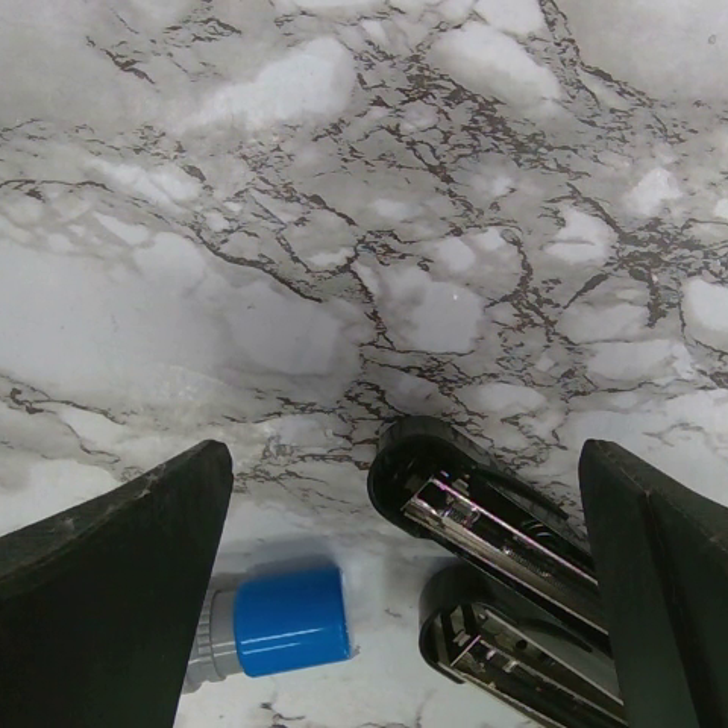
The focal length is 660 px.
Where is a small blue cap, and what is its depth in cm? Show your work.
Location: (288, 605)
Edge pixels: (235, 631), (342, 613)
Size in the image = √((342 − 235)² + (631 − 613)²) = 109 px
True size ≈ 3.1 cm
Distance from the camera = focal length × true size / size in the image = 660 × 3.1 / 109 = 18.8 cm
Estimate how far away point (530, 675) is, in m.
0.198
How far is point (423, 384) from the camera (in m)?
0.194
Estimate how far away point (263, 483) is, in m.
0.197
